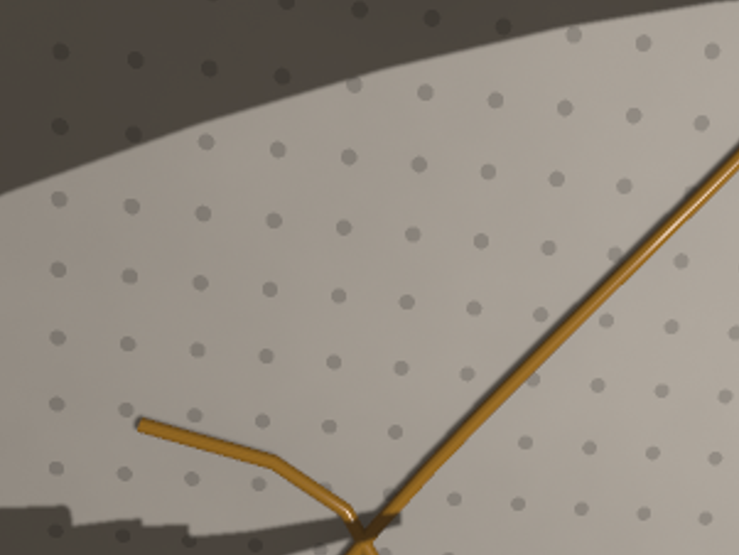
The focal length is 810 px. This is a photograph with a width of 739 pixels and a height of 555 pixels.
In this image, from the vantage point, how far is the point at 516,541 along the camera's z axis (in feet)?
0.813

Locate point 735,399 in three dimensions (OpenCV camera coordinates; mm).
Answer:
(113, 37, 238)

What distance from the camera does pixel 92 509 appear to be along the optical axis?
0.841ft

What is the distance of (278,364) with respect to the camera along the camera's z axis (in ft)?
0.810

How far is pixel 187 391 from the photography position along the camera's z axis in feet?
0.820

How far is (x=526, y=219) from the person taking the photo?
0.776 ft

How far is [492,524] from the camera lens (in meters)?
0.248

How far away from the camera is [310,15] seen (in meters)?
0.235

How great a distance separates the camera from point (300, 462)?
9.84 inches

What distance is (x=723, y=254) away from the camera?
0.765 ft
